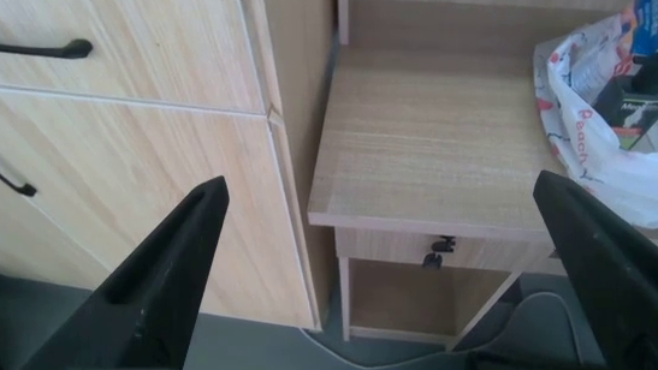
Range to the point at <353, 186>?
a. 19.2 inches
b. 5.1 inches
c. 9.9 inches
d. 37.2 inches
a. 19.2 inches
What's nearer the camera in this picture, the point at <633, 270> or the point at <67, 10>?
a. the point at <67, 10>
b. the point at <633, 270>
b. the point at <633, 270>
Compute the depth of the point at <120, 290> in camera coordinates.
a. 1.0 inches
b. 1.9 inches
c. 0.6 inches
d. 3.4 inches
d. 3.4 inches
